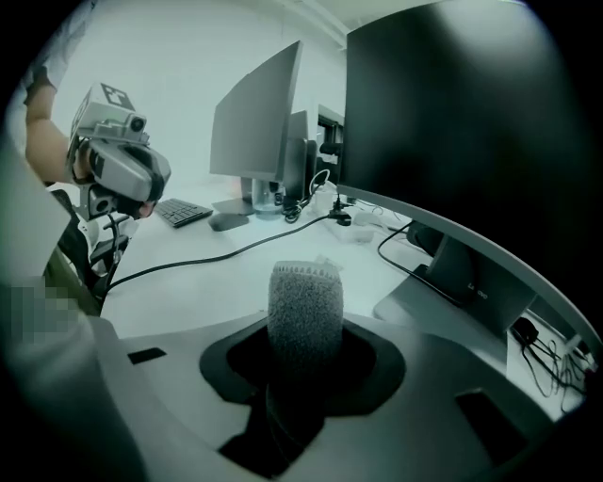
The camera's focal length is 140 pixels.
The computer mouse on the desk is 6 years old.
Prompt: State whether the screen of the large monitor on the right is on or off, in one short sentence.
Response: The screen is off.

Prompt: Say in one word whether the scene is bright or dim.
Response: Bright

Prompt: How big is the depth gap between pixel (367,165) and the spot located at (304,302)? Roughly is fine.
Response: ~0.12 meters

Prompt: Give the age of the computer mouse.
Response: 6 years

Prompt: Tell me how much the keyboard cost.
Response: Can't tell from the photo.

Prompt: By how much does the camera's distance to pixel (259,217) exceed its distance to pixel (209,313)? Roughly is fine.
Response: ~0.26 meters

